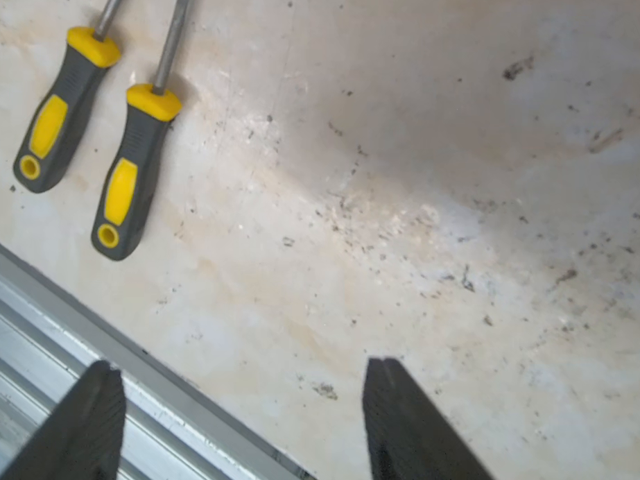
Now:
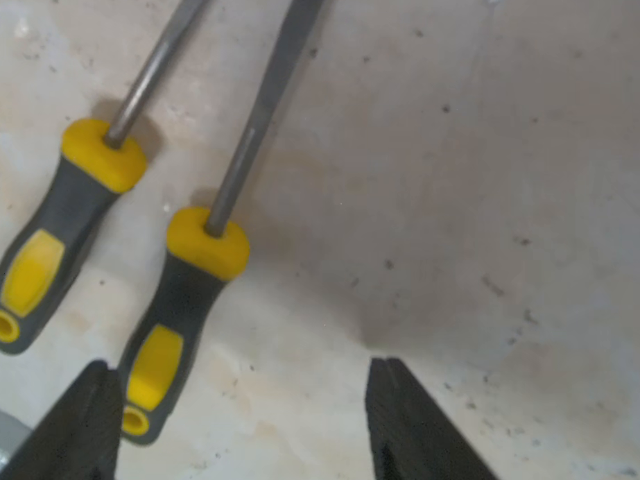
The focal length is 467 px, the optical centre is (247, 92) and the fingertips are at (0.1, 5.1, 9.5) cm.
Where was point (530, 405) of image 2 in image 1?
[373, 224]
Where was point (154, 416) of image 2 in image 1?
[122, 230]
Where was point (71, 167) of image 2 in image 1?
[73, 51]
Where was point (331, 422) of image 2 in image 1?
[246, 253]
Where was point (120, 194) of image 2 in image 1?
[103, 72]
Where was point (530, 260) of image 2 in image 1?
[354, 107]
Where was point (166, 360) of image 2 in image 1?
[127, 184]
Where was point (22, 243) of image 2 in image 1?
[43, 105]
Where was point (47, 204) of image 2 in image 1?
[59, 79]
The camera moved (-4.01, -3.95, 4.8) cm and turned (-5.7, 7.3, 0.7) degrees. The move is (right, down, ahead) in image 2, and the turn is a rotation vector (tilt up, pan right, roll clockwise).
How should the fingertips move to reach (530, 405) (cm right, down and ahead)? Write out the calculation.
Same point in image 1: (373, 224)
Lens distortion: small
With the camera's turn undone = (373, 224) rotated by (5.7, -7.3, -0.7) degrees = (310, 171)
Parallax in y = 171 - 405 = -234 px
Pixels from centre = 171 - 92 = 79 px
Depth = (focal length * move down - pixels from centre * move ahead) / parallax = (467 * (-3.95) - 79 * 4.8) / (-234) = (-1844.65 - 379.2) / (-234) = -2223.85 / (-234) = 9.5 cm
Right of the camera ~ 5.8 cm
Down from the camera ~ 5.9 cm
From the fingertips = (right, down, depth) - fingertips = (5.8, 5.9, 9.5) - (0.1, 5.1, 9.5) = (5.7, 0.8, 0.0) cm
If I closed now, would that point be between the fingertips? no
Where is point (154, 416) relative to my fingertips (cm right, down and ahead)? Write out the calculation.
Same point in image 1: (122, 230)
Lens distortion: small
With the camera's turn undone = (122, 230) rotated by (5.7, -7.3, -0.7) degrees = (61, 187)
Parallax in y = 187 - 416 = -229 px
Pixels from centre = 187 - 92 = 95 px
Depth = (focal length * move down - pixels from centre * move ahead) / parallax = (467 * (-3.95) - 95 * 4.8) / (-229) = (-1844.65 - 456) / (-229) = -2300.65 / (-229) = 10.0 cm
Right of the camera ~ -2.0 cm
Down from the camera ~ 6.5 cm
From the fingertips = (right, down, depth) - fingertips = (-2.0, 6.5, 10.0) - (0.1, 5.1, 9.5) = (-2.1, 1.4, 0.5) cm
If I closed now, would that point be between the fingertips? maybe
